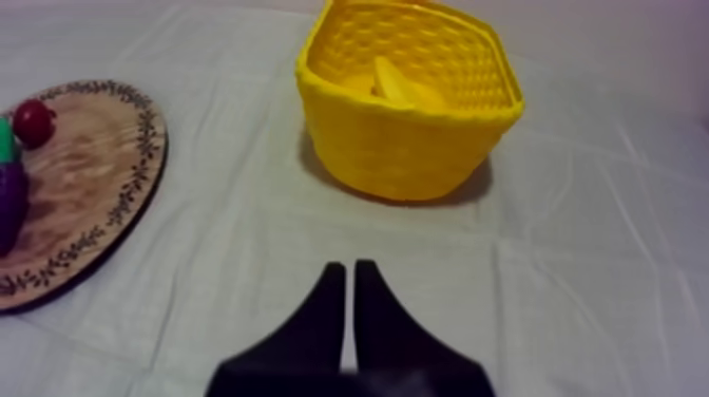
Prompt: What's the camera depth reading for point [693, 143], in centimetres? Round it. Tell me briefly.
Response: The z-distance from the camera to point [693, 143] is 54 cm.

Prompt: Measured from the camera, is point [454, 315] farther than point [542, 205]?
Response: nope

Prompt: At what distance from the camera does point [235, 238] appear, in centimetres? Round it. Tell me briefly.
Response: The range from the camera to point [235, 238] is 31 cm.

